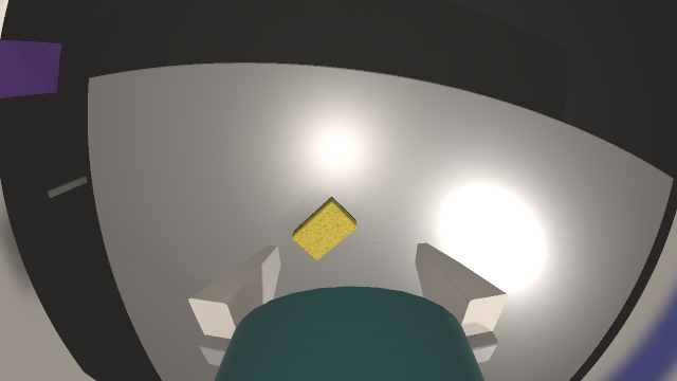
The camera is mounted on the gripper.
Measured in 3D, the distance from the sponge near (324, 229) to the spot at pixel (410, 19) is 46.9 in.
Between the sponge near (324, 229) and the spot at pixel (279, 32), the one more in the foreground is the sponge near (324, 229).
Of the two, the spot at pixel (335, 234) and the spot at pixel (285, 23), the one nearest the camera is the spot at pixel (335, 234).
The camera sees the spot at pixel (180, 42) at a depth of 43.9 in.
Measured from the camera, the farther of the spot at pixel (410, 19) and the spot at pixel (477, 271) is the spot at pixel (410, 19).
The camera is separated from the spot at pixel (197, 227) by 17.0 in.
